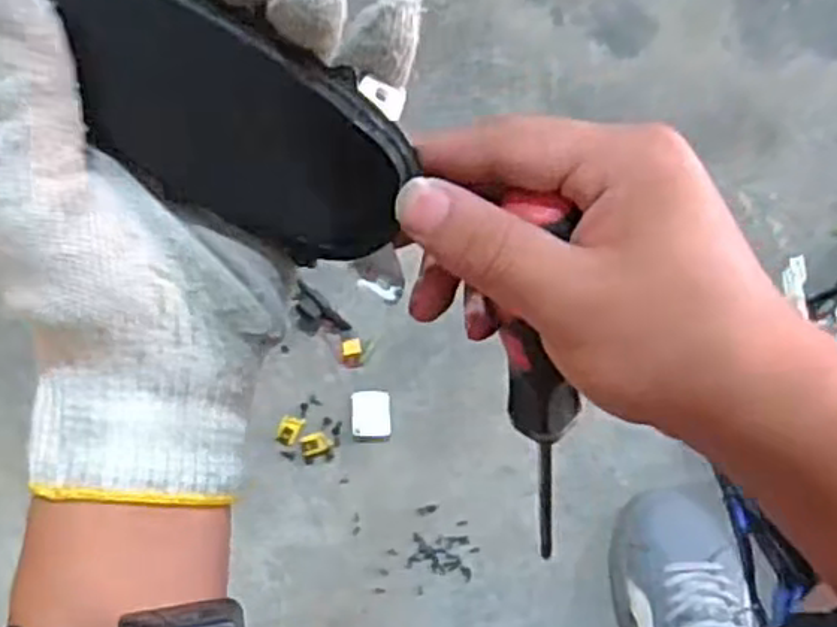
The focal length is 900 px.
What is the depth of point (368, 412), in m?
0.853
